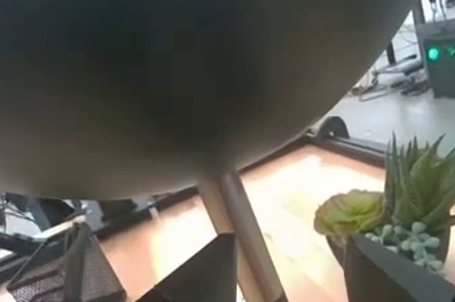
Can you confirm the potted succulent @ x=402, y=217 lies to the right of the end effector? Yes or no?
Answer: yes
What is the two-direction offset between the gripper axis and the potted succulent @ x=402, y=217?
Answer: 0.098 metres to the right, 0.085 metres down
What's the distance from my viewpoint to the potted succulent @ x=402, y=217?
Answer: around 0.338 metres
